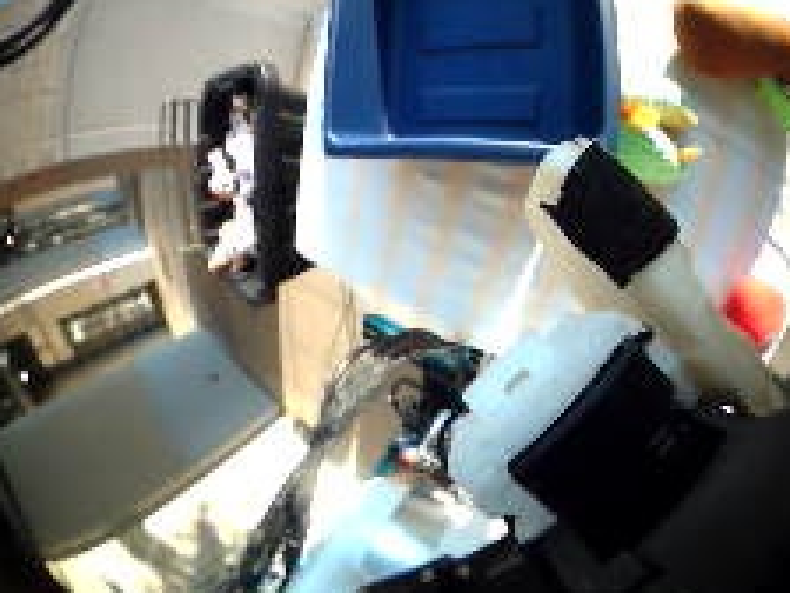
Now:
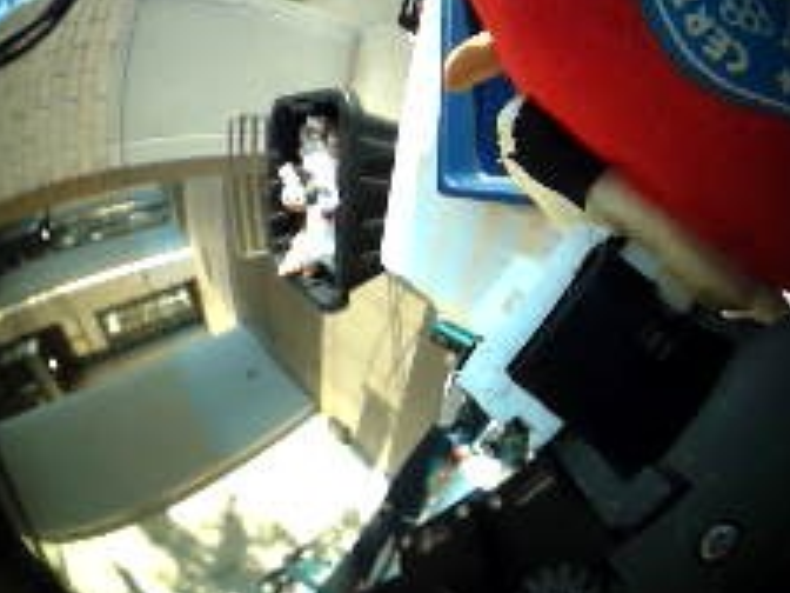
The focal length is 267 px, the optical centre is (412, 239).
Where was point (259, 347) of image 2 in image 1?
[220, 350]
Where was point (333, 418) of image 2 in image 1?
[298, 419]
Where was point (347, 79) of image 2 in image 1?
[294, 65]
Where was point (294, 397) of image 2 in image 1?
[258, 399]
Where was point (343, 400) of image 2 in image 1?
[306, 401]
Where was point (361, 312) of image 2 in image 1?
[311, 311]
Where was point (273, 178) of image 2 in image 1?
[204, 164]
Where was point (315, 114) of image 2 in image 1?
[239, 92]
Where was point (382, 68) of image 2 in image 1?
hidden
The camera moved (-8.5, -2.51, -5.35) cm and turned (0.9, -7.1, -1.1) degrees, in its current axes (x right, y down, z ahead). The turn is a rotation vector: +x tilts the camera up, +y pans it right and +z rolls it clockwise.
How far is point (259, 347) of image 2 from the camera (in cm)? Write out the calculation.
Match in image 1: (220, 350)
Lens distortion: too large to triangulate
Depth by eye ≈ 349.8 cm
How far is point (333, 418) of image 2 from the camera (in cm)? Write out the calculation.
Match in image 1: (298, 419)
Lens distortion: too large to triangulate
Depth by eye ≈ 266.1 cm
